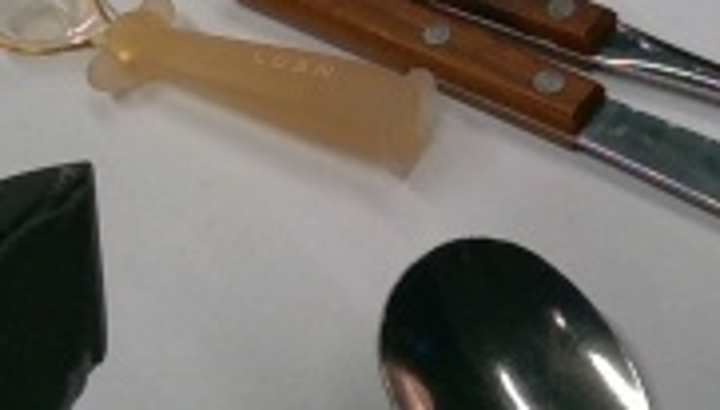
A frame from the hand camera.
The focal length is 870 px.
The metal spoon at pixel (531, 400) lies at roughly 126 mm from the camera.
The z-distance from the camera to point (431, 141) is 175 mm.
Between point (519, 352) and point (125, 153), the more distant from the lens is point (125, 153).
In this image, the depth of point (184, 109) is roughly 193 mm.
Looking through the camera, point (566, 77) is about 166 mm away.
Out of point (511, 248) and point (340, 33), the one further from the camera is point (340, 33).
